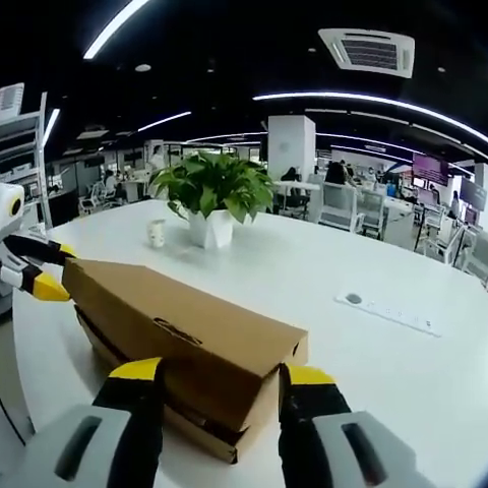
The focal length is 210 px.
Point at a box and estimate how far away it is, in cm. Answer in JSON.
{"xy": [224, 350], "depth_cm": 10.8}
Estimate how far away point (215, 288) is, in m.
0.477
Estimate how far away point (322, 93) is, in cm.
254.2
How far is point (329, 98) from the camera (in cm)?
295.6
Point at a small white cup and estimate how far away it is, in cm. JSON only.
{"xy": [156, 226], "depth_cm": 68.2}
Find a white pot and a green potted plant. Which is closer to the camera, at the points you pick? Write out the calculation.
White pot: pixel (212, 231), depth ≈ 65.4 cm
Green potted plant: pixel (219, 188), depth ≈ 58.3 cm
Comparison: 58.3 < 65.4
Answer: green potted plant
